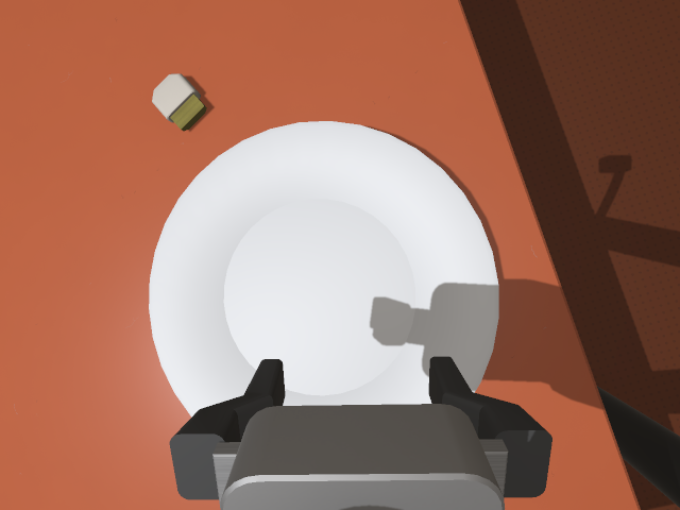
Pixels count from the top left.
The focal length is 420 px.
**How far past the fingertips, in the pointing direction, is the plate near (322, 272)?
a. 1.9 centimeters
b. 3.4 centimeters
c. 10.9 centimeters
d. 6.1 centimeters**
c

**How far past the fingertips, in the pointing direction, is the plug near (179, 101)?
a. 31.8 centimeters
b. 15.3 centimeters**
b

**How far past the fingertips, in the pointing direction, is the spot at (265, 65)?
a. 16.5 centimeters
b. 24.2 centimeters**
a

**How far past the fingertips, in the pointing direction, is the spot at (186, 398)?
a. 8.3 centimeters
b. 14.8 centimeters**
a

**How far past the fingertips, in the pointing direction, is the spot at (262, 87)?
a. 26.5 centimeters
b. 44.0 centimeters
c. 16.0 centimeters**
c

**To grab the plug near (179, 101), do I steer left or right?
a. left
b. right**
a

